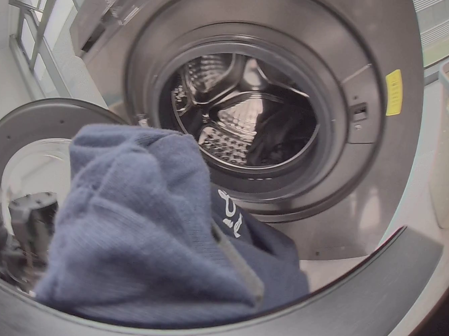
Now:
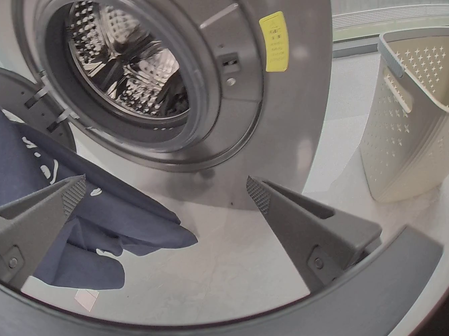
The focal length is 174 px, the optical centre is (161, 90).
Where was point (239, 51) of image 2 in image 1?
[368, 101]
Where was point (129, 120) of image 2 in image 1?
[223, 169]
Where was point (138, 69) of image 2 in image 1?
[217, 119]
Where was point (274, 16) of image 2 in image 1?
[395, 73]
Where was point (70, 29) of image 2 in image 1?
[179, 76]
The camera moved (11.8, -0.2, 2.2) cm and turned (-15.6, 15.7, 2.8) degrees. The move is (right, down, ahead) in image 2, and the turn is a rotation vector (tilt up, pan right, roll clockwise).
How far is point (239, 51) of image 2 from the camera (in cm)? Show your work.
Match in image 1: (368, 101)
Lens distortion: too large to triangulate
Depth by eye: about 15.3 cm
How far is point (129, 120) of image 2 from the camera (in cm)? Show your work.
Match in image 1: (223, 169)
Lens distortion: too large to triangulate
Depth by eye: about 41.3 cm
